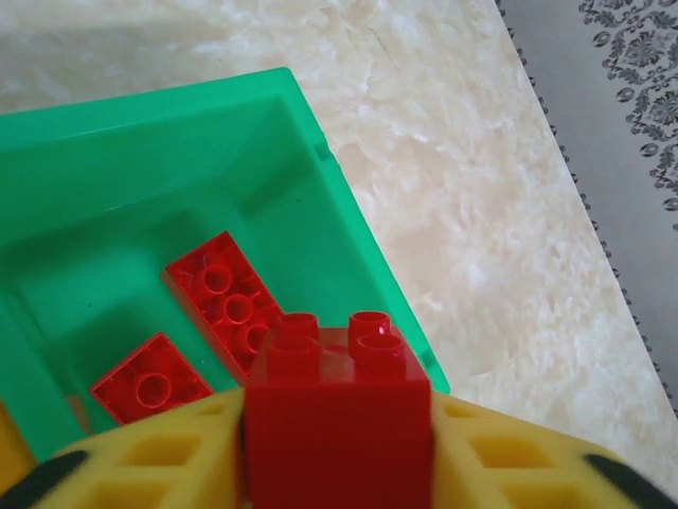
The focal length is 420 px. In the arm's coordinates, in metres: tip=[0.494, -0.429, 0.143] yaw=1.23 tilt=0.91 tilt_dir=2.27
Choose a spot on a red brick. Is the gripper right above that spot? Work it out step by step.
Red brick: at (337, 387)
Going straight down, the gripper lands at: (335, 410)
Offset right in the picture ≈ -0.013 m
Offset up in the picture ≈ 0.005 m
Picture right, in the arm's axes = (cos(yaw), sin(yaw)) = (cos(1.23), sin(1.23)) = (0.334, 0.942)
Picture up, in the arm's axes = (-sin(yaw), cos(yaw)) = (-0.942, 0.334)
Move = offset right × picture right + offset up × picture up = -0.013 × (0.334, 0.942) + 0.005 × (-0.942, 0.334) = (-0.009, -0.011) m
Target = tip + move = (0.494, -0.429) + (-0.009, -0.011) = (0.485, -0.440) m
Length of the move = √((-0.009)² + (-0.011)²) = 0.014 m
Lined up (within 0.02 m)? 0.014 < 0.02, so yes
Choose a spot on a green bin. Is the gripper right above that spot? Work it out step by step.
Green bin: at (149, 148)
Going straight down, the gripper lands at: (335, 410)
Offset right in the picture ≈ -0.040 m
Offset up in the picture ≈ 0.082 m
Picture right, in the arm's axes = (cos(yaw), sin(yaw)) = (cos(1.23), sin(1.23)) = (0.334, 0.942)
Picture up, in the arm's axes = (-sin(yaw), cos(yaw)) = (-0.942, 0.334)
Move = offset right × picture right + offset up × picture up = -0.040 × (0.334, 0.942) + 0.082 × (-0.942, 0.334) = (-0.091, -0.010) m
Target = tip + move = (0.494, -0.429) + (-0.091, -0.010) = (0.403, -0.439) m
Length of the move = √((-0.091)² + (-0.010)²) = 0.092 m
Lined up (within 0.02 m)? 0.092 ≥ 0.02, so no
